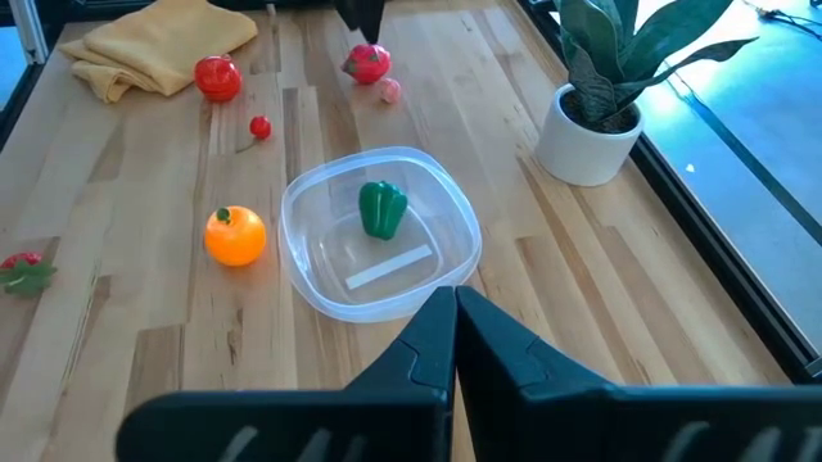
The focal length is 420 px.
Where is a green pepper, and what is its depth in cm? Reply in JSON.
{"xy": [383, 200], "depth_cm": 39.7}
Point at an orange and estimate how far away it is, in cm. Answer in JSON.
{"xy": [235, 226], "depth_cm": 37.2}
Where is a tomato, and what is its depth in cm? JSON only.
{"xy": [366, 64], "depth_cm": 54.0}
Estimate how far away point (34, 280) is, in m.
0.363
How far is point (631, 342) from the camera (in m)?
0.372
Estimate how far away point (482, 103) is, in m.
0.556
